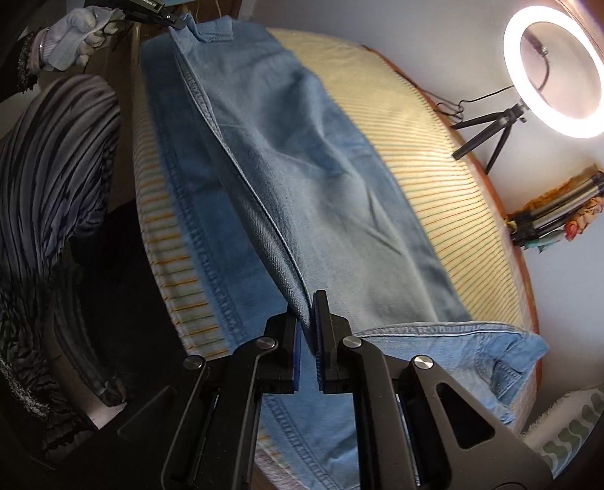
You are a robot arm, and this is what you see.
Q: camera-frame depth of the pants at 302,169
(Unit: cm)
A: Approximately 21.3 cm
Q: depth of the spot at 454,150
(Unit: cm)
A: Approximately 36.9 cm
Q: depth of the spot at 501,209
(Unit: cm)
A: Approximately 39.1 cm
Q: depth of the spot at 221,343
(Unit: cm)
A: Approximately 14.3 cm
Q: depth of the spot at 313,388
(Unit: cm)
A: Approximately 14.9 cm
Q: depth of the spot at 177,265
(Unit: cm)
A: Approximately 15.2 cm
